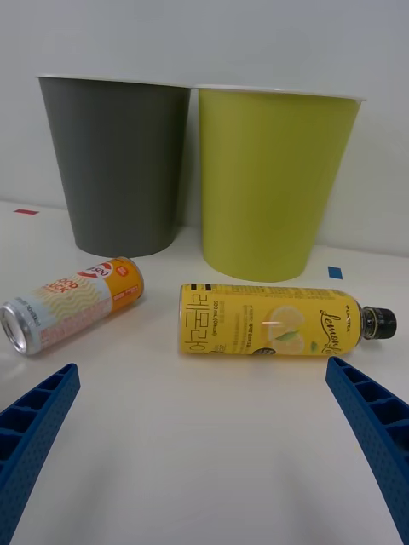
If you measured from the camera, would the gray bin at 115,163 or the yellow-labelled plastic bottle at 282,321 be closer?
yellow-labelled plastic bottle
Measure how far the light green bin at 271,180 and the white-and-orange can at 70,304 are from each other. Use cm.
25.2
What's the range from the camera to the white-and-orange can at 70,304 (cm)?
30.3
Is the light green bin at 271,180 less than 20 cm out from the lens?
No.
